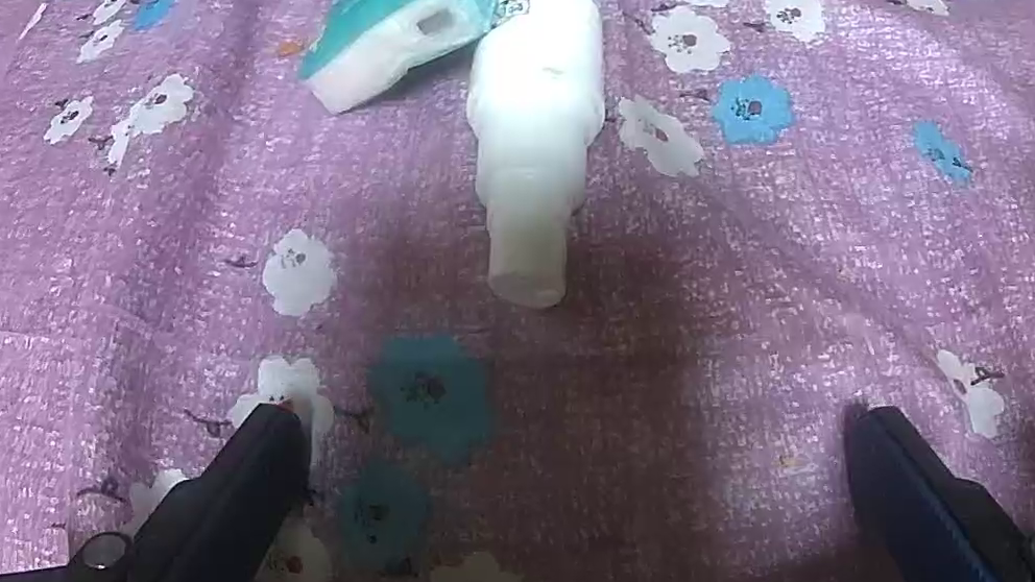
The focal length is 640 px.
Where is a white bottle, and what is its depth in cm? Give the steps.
Pixel: (535, 76)
Edge pixels: (468, 107), (602, 124)
Size in the image = √((602 - 468)² + (124 - 107)²) = 135 px
Real size ≈ 2.9 cm
Distance from the camera = focal length × real size / size in the image = 640 × 2.9 / 135 = 13.7 cm
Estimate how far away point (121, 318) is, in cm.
12.2
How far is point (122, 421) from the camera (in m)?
0.109
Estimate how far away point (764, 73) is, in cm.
16.5
